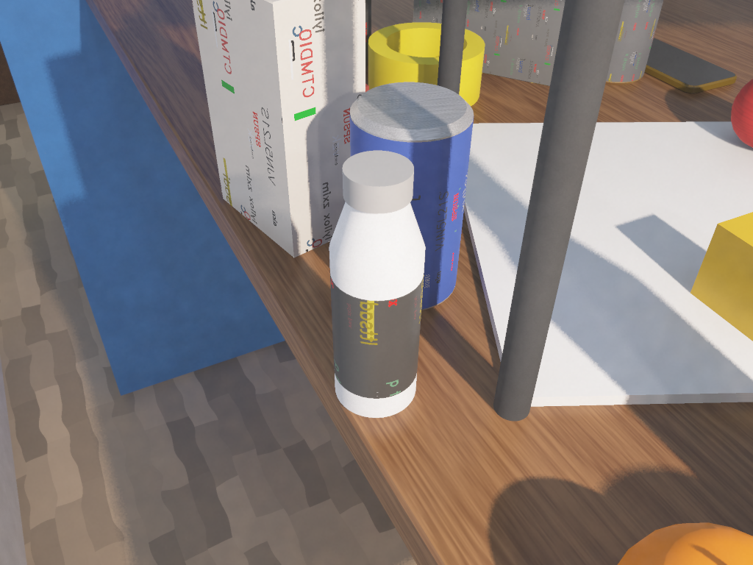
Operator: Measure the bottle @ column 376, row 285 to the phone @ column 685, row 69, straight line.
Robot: Around 55.2 cm.
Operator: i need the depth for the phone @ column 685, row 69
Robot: Around 69.6 cm.
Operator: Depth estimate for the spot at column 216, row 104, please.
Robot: Around 45.6 cm.
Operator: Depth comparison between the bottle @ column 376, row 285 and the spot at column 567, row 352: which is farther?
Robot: The spot at column 567, row 352.
